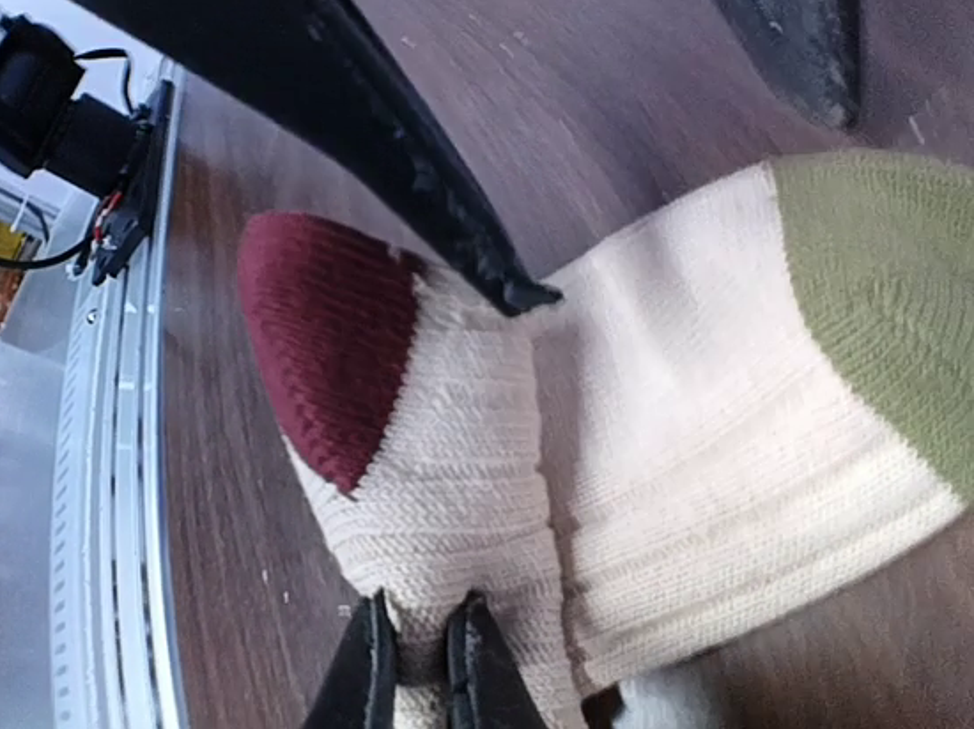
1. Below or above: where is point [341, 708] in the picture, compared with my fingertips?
Below
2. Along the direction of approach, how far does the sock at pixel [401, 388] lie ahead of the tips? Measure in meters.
About 0.015 m
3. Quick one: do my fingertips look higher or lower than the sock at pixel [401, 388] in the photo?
Lower
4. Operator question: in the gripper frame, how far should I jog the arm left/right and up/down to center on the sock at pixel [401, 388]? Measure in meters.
Left by 0.004 m, up by 0.039 m
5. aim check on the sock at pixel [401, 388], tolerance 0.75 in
Nope
